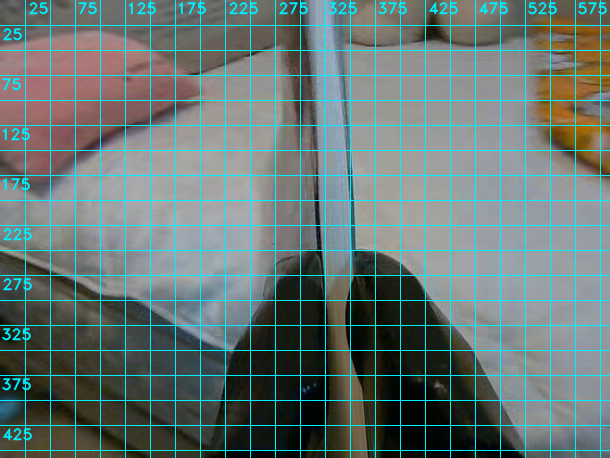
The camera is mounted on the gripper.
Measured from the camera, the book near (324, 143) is 96 mm away.
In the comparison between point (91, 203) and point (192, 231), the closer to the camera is point (192, 231).
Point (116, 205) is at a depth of 522 mm.
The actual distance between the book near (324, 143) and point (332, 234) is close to 23 mm.
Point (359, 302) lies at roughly 79 mm from the camera.
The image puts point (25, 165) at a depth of 552 mm.
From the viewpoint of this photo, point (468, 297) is 345 mm away.
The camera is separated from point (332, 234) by 90 mm.
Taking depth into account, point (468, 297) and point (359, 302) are 303 mm apart.
